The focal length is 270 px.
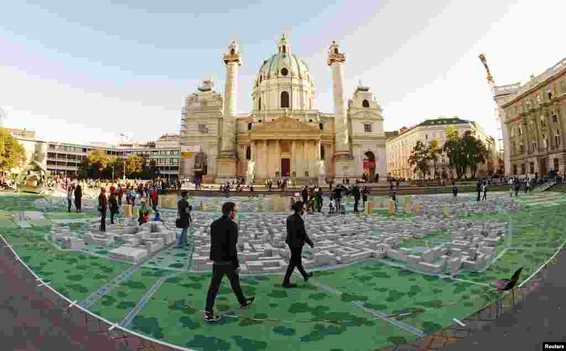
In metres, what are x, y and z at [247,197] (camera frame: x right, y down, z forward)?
(-3.68, 2.26, 27.94)

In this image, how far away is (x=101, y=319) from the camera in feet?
12.6

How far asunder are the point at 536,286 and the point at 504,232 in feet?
19.5

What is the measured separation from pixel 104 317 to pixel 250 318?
2.13 meters

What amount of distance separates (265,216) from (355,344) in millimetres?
12266

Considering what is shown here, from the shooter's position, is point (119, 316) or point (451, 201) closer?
point (119, 316)

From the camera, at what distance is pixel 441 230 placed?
10.5 metres

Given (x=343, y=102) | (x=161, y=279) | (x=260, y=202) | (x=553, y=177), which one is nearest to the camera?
(x=161, y=279)

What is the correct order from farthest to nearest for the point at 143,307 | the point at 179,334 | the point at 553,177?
the point at 553,177 > the point at 143,307 > the point at 179,334

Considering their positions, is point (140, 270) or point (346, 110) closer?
point (140, 270)

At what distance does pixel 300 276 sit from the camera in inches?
229

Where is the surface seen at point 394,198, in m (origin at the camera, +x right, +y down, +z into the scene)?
(8.03, 1.69, 19.39)

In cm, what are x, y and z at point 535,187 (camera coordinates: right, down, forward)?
(2716, 134, 2903)

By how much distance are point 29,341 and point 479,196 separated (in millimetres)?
26043

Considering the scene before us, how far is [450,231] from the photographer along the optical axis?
10.2 meters

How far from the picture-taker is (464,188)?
33406mm

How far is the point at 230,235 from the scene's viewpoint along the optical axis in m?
3.88

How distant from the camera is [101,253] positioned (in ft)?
24.7

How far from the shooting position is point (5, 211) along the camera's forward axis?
15.6 m

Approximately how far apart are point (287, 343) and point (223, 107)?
49.2 m

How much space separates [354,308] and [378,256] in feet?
10.6

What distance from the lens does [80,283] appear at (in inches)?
206

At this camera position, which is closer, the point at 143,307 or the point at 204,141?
the point at 143,307
